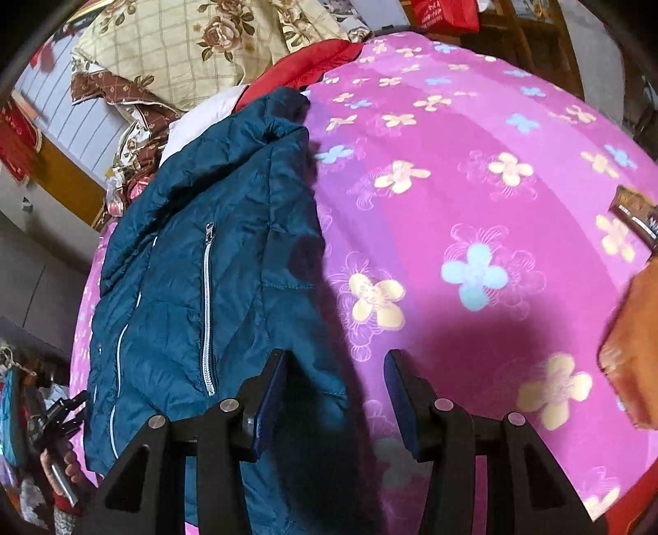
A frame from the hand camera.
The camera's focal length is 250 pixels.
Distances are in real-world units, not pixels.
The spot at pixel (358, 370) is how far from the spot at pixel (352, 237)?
9.4 centimeters
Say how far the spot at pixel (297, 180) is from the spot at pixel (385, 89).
24.8 centimeters
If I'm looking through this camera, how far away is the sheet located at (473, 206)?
14.6 centimeters
